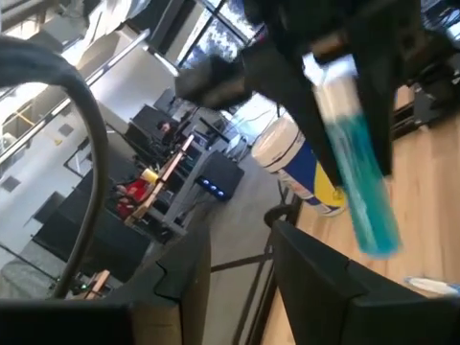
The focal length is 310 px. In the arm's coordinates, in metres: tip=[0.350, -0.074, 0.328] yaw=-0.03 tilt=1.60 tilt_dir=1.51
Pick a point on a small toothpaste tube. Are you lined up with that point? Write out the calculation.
Small toothpaste tube: pixel (374, 221)
Where the gripper would land, going straight down: below the picture
Offset right in the picture ≈ 0.034 m
Offset up in the picture ≈ 0.035 m
Picture right, in the arm's axes = (cos(yaw), sin(yaw)) = (cos(-0.03), sin(-0.03)) = (1.000, -0.030)
Picture up, in the arm's axes = (-sin(yaw), cos(yaw)) = (0.030, 1.000)
Move = offset right × picture right + offset up × picture up = 0.034 × (1.000, -0.030) + 0.035 × (0.030, 1.000) = (0.035, 0.034) m
Target = tip + move = (0.350, -0.074) + (0.035, 0.034) = (0.385, -0.040) m
Distance to move = √(0.035² + 0.034²) = 0.049 m
Lined up (within 0.02 m)? 0.049 ≥ 0.02, so no
